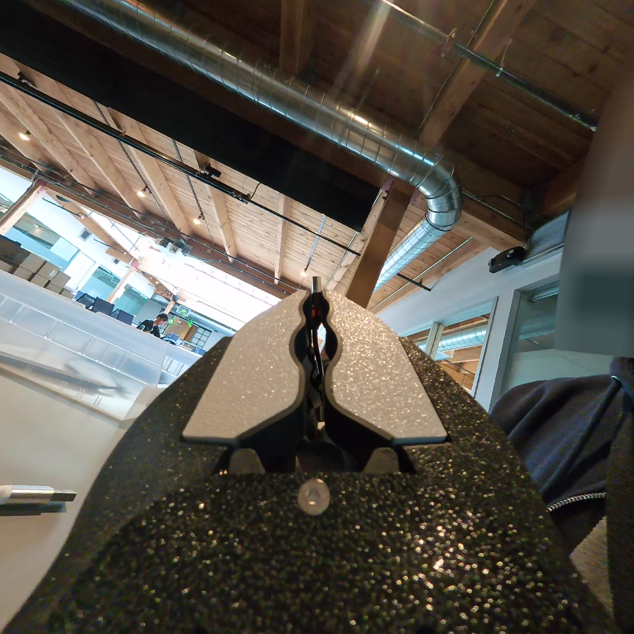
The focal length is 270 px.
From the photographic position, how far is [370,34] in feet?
6.481

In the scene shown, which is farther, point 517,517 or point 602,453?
point 602,453

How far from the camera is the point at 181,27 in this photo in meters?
1.792

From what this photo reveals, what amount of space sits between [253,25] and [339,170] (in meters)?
1.337

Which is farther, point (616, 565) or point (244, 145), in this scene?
point (244, 145)

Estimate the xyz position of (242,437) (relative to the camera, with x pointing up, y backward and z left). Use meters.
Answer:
(-0.028, -0.063, 0.018)

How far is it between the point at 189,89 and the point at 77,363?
118.95 inches

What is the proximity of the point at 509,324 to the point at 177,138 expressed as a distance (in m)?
3.195

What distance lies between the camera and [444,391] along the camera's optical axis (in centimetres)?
7.4

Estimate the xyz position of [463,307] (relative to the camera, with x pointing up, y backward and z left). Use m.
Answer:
(0.102, -2.882, -1.587)

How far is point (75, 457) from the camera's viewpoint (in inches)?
8.36

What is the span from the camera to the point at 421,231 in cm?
241.5

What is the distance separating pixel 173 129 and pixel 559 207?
10.726 ft

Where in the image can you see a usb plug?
(316, 287)

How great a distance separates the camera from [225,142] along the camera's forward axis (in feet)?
7.642

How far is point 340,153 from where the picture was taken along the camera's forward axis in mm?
2355

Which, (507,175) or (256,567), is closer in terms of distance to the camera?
(256,567)

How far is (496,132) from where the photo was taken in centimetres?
220.7
